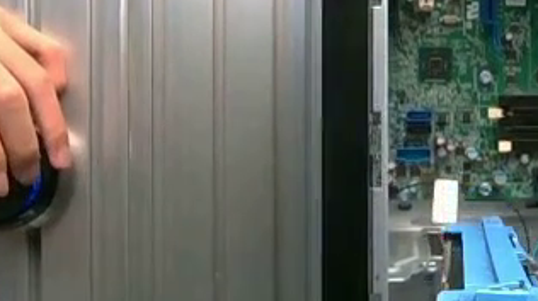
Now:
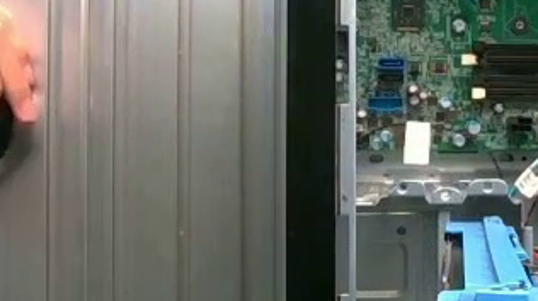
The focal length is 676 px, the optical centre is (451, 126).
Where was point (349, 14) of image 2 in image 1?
[381, 100]
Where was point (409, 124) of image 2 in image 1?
[438, 182]
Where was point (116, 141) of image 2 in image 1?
[155, 189]
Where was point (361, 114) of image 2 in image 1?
[391, 165]
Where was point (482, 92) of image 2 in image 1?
[508, 145]
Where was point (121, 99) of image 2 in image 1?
[159, 148]
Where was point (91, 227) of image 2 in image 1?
[131, 270]
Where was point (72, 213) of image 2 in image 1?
[114, 257]
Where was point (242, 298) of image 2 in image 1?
out of view
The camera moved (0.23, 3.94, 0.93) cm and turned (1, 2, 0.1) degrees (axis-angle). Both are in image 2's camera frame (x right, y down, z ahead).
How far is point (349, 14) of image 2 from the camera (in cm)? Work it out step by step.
Same point in image 1: (381, 100)
Lens distortion: small
Corrected for the turn = (381, 100) rotated by (-1, -2, -0.1) degrees = (357, 112)
Disparity in y = 112 - 14 = 98 px
Pixels from centre = 112 - 126 = -14 px
Depth = (focal length · move down - pixels from centre · move ahead) / disparity = (676 · 3.94 - (-14) · 0.93) / 98 = (2663.44 - (-13.02)) / 98 = 2676.46 / 98 = 27.3 cm
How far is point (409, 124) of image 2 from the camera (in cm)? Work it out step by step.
Same point in image 1: (438, 182)
Lens distortion: small
Corrected for the turn = (438, 182) rotated by (-1, -2, -0.1) degrees = (414, 194)
Disparity in y = 194 - 124 = 70 px
Pixels from centre = 194 - 126 = 68 px
Depth = (focal length · move down - pixels from centre · move ahead) / disparity = (676 · 3.94 - 68 · 0.93) / 70 = (2663.44 - 63.24) / 70 = 2600.2 / 70 = 37.1 cm
